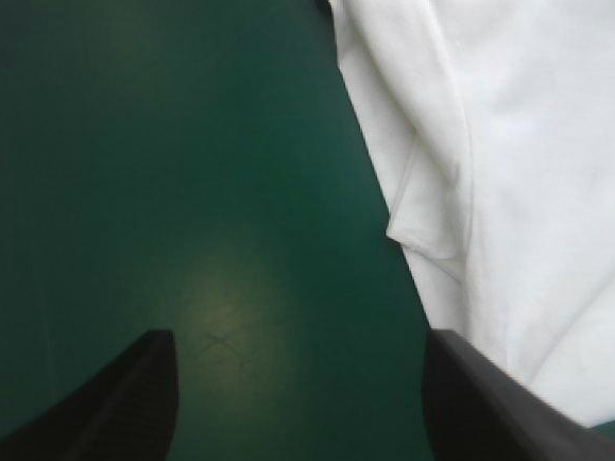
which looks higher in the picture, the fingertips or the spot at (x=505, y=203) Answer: The spot at (x=505, y=203).
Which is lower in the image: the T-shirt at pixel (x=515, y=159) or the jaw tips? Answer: The jaw tips.
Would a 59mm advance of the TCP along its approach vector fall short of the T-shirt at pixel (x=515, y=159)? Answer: Yes.
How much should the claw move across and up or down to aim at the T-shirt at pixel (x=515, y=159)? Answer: 103mm right / 14mm up.
